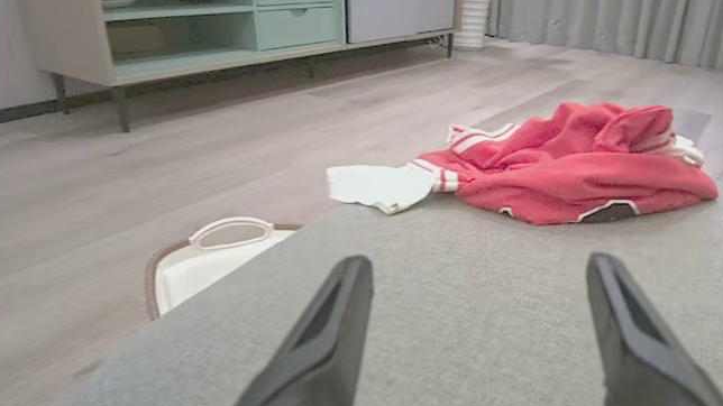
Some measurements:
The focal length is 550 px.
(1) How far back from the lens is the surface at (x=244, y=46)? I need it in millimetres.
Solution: 2166
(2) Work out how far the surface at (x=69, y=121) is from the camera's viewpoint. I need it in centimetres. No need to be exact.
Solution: 195
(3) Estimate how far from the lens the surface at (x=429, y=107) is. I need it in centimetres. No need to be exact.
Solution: 217
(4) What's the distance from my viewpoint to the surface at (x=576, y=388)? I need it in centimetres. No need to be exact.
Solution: 24
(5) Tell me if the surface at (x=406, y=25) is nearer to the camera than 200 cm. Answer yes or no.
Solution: No
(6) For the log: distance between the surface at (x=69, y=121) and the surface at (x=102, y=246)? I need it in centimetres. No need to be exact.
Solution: 90
